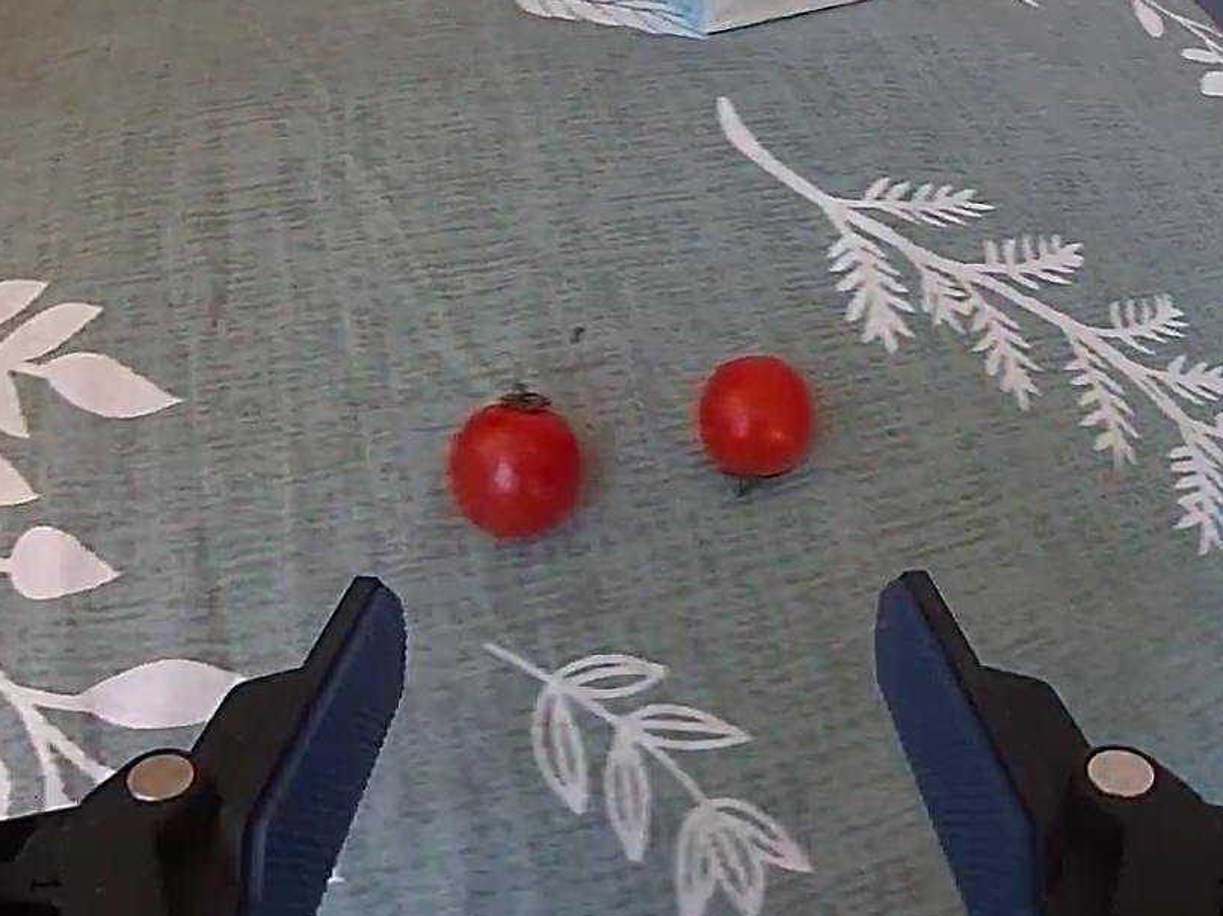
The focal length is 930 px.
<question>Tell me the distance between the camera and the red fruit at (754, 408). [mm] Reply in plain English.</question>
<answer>Roughly 202 mm from the viewpoint.</answer>
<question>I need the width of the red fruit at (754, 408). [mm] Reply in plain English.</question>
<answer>My estimate is 26 mm.</answer>
